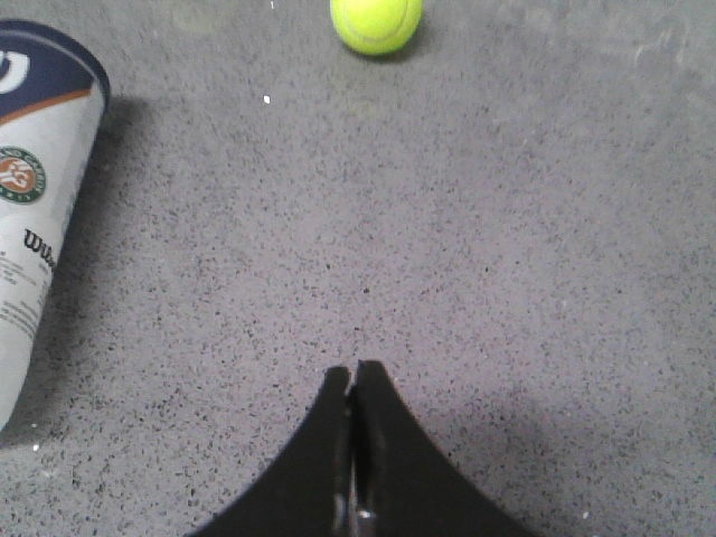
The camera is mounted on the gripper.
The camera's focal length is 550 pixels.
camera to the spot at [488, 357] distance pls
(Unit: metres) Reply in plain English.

In camera coordinates, the spot at [488, 357] has a depth of 0.296 m.

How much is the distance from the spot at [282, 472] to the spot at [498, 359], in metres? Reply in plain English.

The actual distance between the spot at [282, 472] and the spot at [498, 359] is close to 0.238 m.

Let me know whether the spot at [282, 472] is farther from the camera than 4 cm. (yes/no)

Yes.

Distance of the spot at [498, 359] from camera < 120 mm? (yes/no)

No.

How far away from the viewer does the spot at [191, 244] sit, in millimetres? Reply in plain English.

In this image, the depth of the spot at [191, 244] is roughly 321 mm.

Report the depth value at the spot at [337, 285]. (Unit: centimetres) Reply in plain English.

The z-distance from the camera to the spot at [337, 285] is 31.3 cm.

